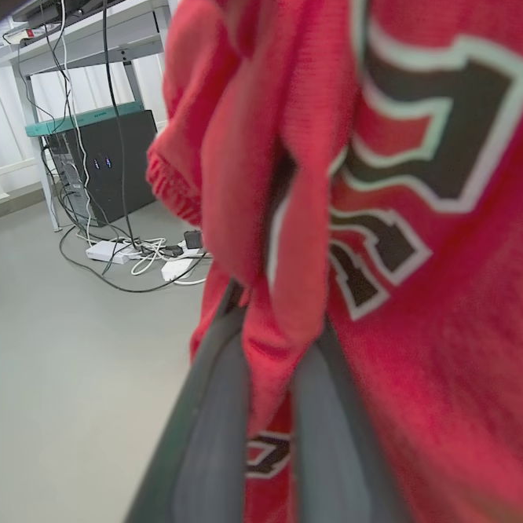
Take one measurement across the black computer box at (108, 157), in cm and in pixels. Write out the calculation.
Real span ~ 46.0 cm
Opposite edges: (98, 121), (124, 213)
Span in the image = sqrt((124 - 98)**2 + (213 - 121)**2) = 96 px
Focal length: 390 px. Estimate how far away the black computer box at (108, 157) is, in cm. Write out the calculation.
Depth = focal length * real span / span in the image = 390 * 46.0 / 96 = 186.9 cm
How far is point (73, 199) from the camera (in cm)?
181.4
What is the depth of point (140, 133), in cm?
203.8
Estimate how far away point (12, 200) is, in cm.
245.4
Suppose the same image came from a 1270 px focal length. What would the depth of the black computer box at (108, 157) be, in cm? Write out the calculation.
Depth = focal length * real span / span in the image = 1270 * 46.0 / 96 = 608.5 cm
